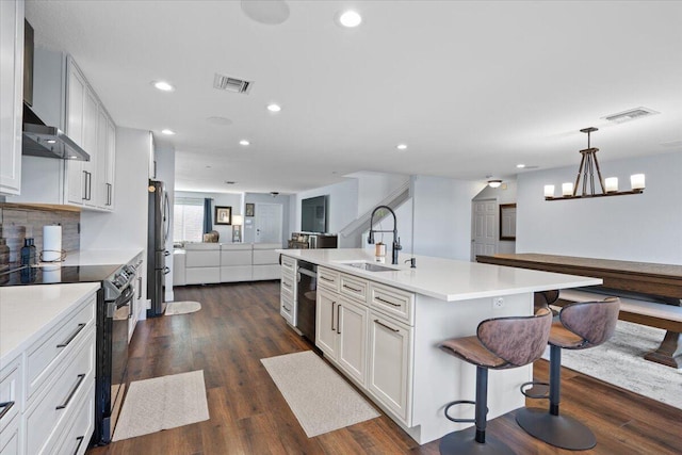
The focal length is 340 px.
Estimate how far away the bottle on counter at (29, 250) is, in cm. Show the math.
Opposite edges: (28, 237), (28, 266)
Real size ≈ 20.6 cm
Apparent size = 266 - 237 = 29 px
Depth = focal length · real size / apparent size = 340 · 20.6 / 29 = 241.5 cm
